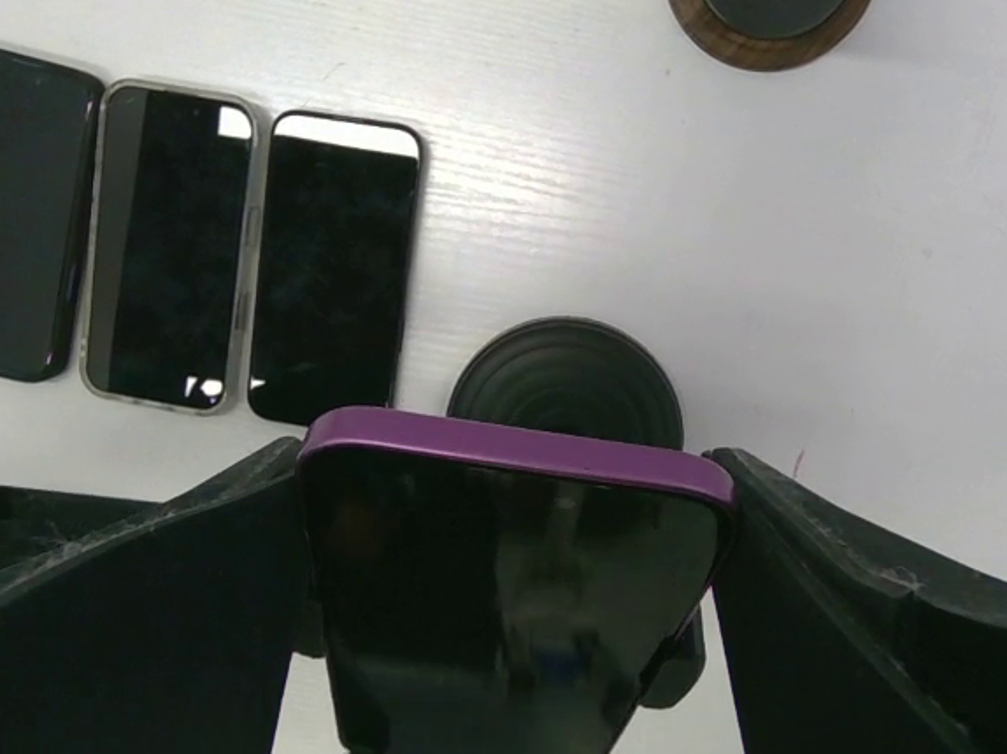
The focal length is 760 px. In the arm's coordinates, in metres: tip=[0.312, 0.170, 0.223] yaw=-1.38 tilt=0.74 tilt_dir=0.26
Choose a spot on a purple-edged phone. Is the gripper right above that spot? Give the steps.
Purple-edged phone: pixel (520, 546)
Where the gripper would land: (509, 450)
Error right in the picture ~ 0.005 m
Error up in the picture ~ -0.008 m
Picture right, in the arm's axes = (cos(yaw), sin(yaw)) = (cos(-1.38), sin(-1.38)) = (0.190, -0.982)
Picture up, in the arm's axes = (-sin(yaw), cos(yaw)) = (0.982, 0.190)
Move = error right * picture right + error up * picture up = 0.005 * (0.190, -0.982) + (-0.008) * (0.982, 0.190) = (-0.007, -0.006) m
New position = tip + move = (0.312, 0.170) + (-0.007, -0.006) = (0.305, 0.164) m
Distance to move = sqrt((-0.007)**2 + (-0.006)**2) = 0.009 m
Lined up (within 0.02 m)? 0.009 < 0.02, so yes
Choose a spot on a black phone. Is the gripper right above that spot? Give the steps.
Black phone: pixel (174, 132)
Where the gripper would land: (509, 450)
Error right in the picture ~ -0.168 m
Error up in the picture ~ 0.094 m
Picture right, in the arm's axes = (cos(yaw), sin(yaw)) = (cos(-1.38), sin(-1.38)) = (0.190, -0.982)
Picture up, in the arm's axes = (-sin(yaw), cos(yaw)) = (0.982, 0.190)
Move = error right * picture right + error up * picture up = -0.168 * (0.190, -0.982) + 0.094 * (0.982, 0.190) = (0.060, 0.183) m
New position = tip + move = (0.312, 0.170) + (0.060, 0.183) = (0.372, 0.353) m
Distance to move = sqrt(0.060**2 + 0.183**2) = 0.193 m
Lined up (within 0.02 m)? 0.193 >= 0.02, so no
